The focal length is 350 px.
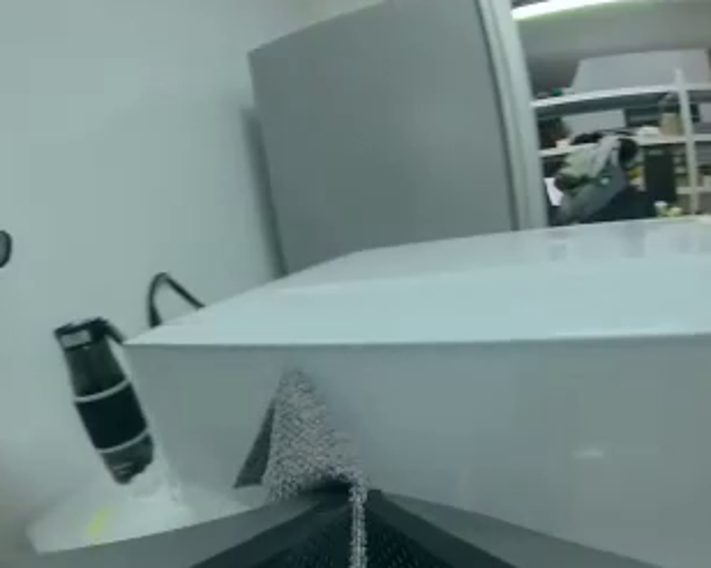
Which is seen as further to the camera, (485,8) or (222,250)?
(222,250)

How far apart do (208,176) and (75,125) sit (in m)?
0.331

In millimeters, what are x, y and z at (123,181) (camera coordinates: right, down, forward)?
(-464, -213, 621)

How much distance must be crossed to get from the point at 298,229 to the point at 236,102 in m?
0.444

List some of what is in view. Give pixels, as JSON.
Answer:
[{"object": "white microwave", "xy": [617, 398]}]

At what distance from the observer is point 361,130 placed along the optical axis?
703mm

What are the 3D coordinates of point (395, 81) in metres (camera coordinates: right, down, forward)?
(0.080, -0.410, 0.657)

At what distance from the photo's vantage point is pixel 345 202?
0.749 metres

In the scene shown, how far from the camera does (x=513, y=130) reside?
60.2 centimetres

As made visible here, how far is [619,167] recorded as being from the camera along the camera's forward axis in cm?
117.1

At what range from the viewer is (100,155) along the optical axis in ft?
1.896

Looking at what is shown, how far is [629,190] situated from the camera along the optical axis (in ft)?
3.908

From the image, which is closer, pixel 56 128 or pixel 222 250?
pixel 56 128

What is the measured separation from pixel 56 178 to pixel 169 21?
1.670 feet

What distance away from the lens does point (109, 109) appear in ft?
1.937

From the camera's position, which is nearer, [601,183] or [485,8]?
[485,8]

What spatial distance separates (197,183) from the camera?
78.3cm

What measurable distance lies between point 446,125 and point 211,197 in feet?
1.852
